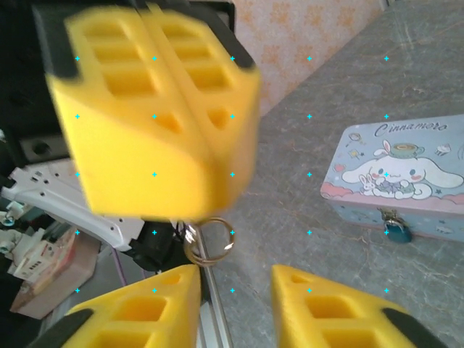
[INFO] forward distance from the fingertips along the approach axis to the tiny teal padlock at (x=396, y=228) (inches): 8
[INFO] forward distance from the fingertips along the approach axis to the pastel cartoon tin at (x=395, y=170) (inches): 9
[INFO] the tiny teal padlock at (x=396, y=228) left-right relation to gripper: right
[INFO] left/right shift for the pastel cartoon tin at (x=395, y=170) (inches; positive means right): 7
